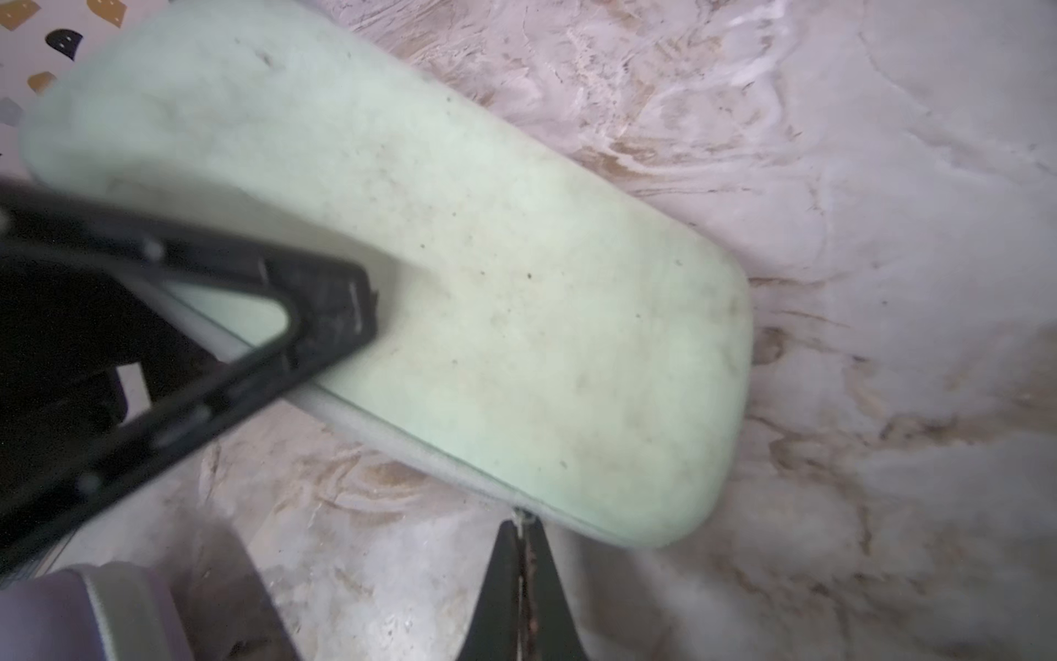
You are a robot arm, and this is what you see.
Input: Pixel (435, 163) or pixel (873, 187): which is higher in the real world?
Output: It's pixel (435, 163).
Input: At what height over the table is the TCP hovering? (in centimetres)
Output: The drop is 2.6 centimeters.
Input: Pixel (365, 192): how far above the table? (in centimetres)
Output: It's 7.7 centimeters up.
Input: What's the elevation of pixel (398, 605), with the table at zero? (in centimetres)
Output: It's 0.0 centimeters up.
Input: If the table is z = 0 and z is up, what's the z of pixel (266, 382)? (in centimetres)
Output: It's 8.1 centimeters up.
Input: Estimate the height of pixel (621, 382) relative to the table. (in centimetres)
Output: Its height is 4.5 centimeters.
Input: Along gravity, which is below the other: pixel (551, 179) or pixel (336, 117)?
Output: Pixel (551, 179) is lower.
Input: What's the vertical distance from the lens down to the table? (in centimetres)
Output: It's 12.9 centimeters up.
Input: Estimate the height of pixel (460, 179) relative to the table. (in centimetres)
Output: Its height is 6.6 centimeters.
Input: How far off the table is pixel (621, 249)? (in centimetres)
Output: Its height is 4.5 centimeters.
